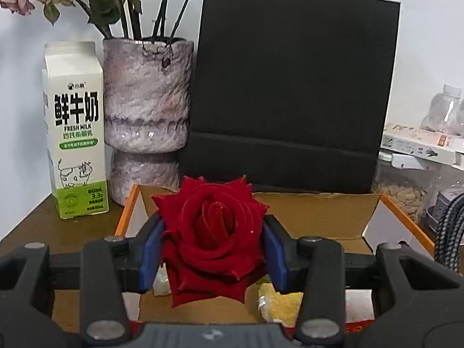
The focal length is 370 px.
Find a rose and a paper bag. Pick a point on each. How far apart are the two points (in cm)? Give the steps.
Rose: pixel (211, 238), depth ≈ 13.1 cm
Paper bag: pixel (295, 86), depth ≈ 44.4 cm
Difference across the image ≈ 14.0 cm
Depth difference = 44.4 − 13.1 = 31.3 cm
Distance = √(difference across the image² + depth difference²) = √(14.0² + 31.3²) = 34.3 cm
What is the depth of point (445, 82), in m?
0.520
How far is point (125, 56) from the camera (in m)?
0.436
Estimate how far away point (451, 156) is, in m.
0.411
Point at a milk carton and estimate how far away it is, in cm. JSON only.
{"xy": [76, 130], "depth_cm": 43.9}
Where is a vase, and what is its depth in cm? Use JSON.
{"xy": [147, 110], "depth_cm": 45.3}
